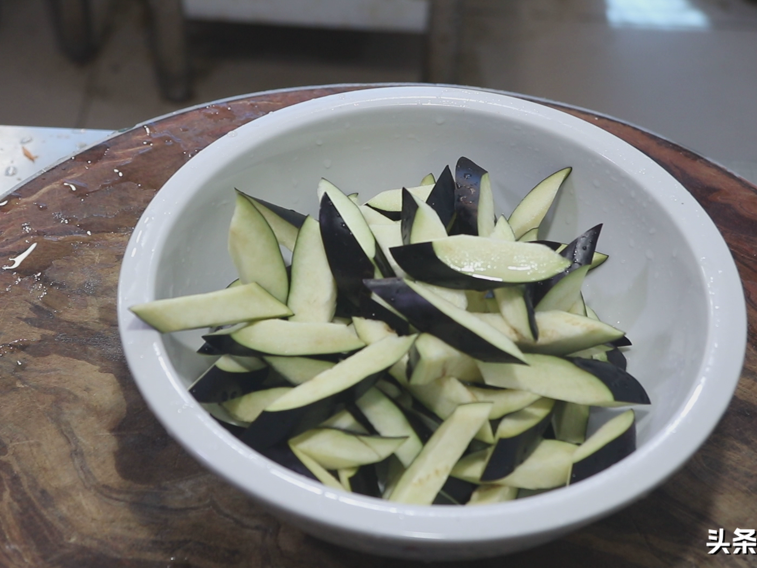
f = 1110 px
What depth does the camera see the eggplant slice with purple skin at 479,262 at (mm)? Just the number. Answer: 446
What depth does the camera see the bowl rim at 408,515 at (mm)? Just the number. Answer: 382
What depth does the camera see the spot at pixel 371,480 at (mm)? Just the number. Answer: 437
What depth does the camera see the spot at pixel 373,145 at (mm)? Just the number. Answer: 518
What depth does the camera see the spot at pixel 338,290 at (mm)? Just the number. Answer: 466
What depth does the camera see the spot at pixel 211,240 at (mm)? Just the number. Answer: 490
